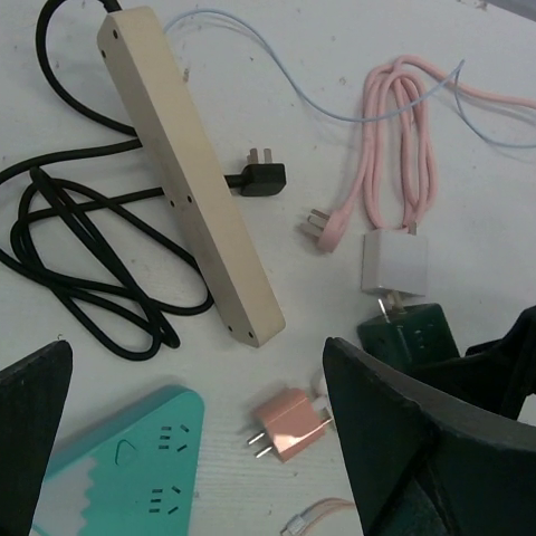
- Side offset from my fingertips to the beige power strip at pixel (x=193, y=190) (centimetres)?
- left: 1.0 cm
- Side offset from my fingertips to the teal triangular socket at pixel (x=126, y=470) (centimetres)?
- left: 5.5 cm
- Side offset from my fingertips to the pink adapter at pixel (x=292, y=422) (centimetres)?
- right: 6.4 cm
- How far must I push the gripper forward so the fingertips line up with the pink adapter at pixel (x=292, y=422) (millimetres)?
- 59 mm
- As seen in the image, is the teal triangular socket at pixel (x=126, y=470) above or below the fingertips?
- below
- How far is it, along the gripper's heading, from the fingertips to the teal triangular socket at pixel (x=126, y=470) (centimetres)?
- 1.3 cm
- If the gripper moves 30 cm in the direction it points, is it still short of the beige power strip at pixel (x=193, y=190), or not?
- no
